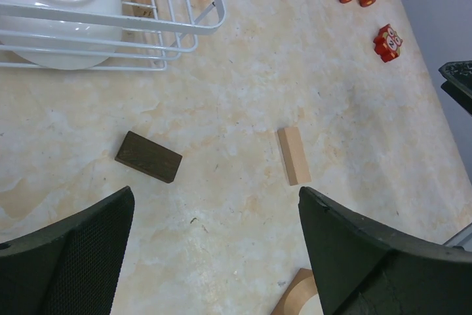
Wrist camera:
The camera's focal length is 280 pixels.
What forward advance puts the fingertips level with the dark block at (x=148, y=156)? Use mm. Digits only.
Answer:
99
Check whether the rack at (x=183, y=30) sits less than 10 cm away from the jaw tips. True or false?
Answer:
False.
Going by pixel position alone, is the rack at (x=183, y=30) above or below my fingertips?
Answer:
Above.
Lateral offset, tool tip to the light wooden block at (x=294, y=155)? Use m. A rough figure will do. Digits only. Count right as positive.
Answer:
0.10
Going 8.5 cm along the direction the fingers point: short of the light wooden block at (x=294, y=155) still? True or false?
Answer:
True.
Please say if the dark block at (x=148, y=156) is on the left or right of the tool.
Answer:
left
